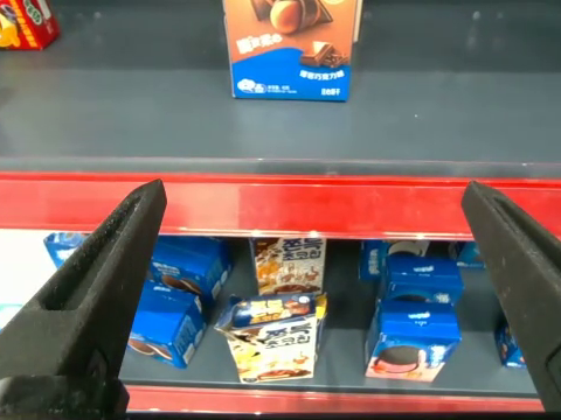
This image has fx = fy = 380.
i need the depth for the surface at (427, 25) I'd say 37cm.
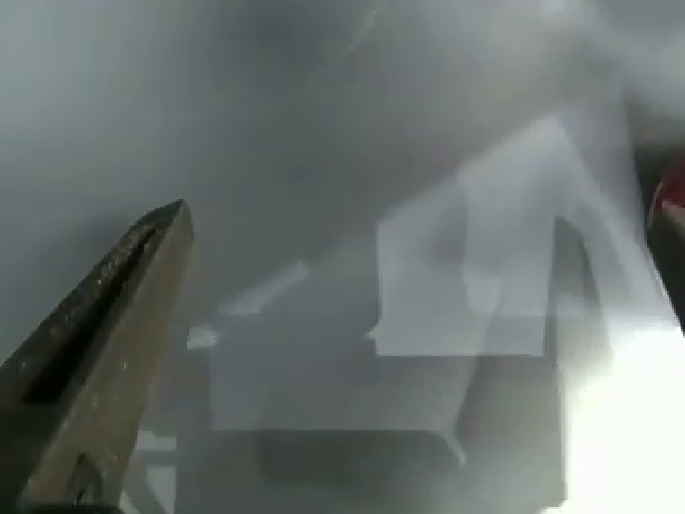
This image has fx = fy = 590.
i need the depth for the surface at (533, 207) I'd say 16cm.
